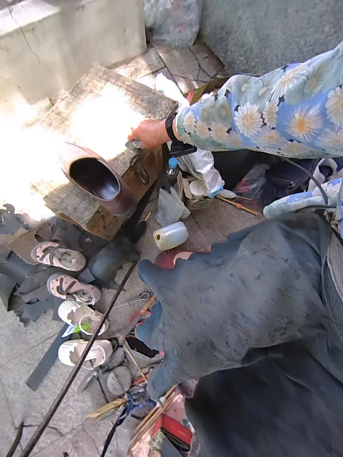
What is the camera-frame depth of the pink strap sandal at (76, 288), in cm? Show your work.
Opposite edges: (47, 281), (100, 298)
Actual span across the line of sight: about 20.4 cm
Span in the image = sqrt((100 - 47)^2 + (298 - 281)^2) = 56 px
Focal length: about 170 px
Distance from the camera = focal length * actual span / span in the image = 170 * 20.4 / 56 = 61.9 cm
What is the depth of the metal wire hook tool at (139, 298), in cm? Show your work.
Opposite edges: (116, 308), (148, 292)
Actual span across the line of sight: about 13.9 cm
Span in the image = sqrt((148 - 116)^2 + (308 - 292)^2) = 36 px
Distance from the camera = focal length * actual span / span in the image = 170 * 13.9 / 36 = 65.6 cm
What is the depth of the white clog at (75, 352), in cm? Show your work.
Opposite edges: (57, 352), (112, 352)
Actual span across the line of sight: about 19.3 cm
Span in the image = 112 - 57 = 55 px
Distance from the camera = focal length * actual span / span in the image = 170 * 19.3 / 55 = 59.7 cm
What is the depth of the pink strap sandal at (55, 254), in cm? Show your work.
Opposite edges: (31, 250), (86, 263)
Actual span across the line of sight: about 21.0 cm
Span in the image = sqrt((86 - 31)^2 + (263 - 250)^2) = 57 px
Distance from the camera = focal length * actual span / span in the image = 170 * 21.0 / 57 = 62.6 cm
